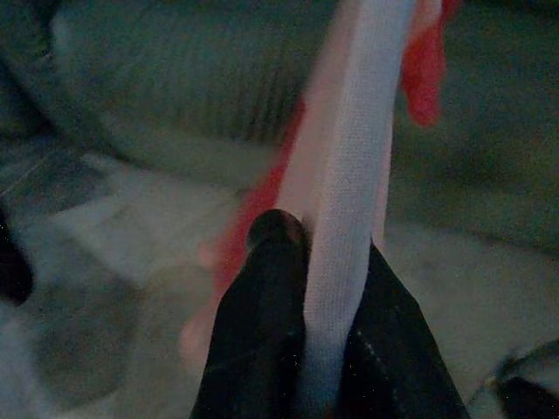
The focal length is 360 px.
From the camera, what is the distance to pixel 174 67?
1.893ft

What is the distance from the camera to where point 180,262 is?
79.3cm

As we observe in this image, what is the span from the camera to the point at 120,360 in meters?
0.665

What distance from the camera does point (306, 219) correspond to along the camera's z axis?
0.085 metres

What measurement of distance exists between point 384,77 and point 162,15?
2.100 ft

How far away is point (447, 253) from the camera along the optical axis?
894 mm

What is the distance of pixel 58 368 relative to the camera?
646 mm

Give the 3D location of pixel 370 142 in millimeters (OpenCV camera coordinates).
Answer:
(16, -12, 63)

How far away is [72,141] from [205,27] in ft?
1.761

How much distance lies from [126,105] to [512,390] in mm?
721

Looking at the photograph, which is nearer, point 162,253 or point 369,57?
point 369,57

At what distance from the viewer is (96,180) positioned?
0.895 m

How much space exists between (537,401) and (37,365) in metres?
0.782

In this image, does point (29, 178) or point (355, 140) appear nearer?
point (355, 140)

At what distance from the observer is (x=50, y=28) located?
592mm

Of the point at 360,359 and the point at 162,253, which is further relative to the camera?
the point at 162,253

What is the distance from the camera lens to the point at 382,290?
0.063 meters

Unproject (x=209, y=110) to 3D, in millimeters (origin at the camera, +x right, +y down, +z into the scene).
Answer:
(-125, -173, 616)

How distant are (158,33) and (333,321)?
63.4 cm

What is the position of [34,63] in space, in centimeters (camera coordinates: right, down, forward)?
(-47.8, -28.2, 67.5)

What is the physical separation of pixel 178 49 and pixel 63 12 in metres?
0.204
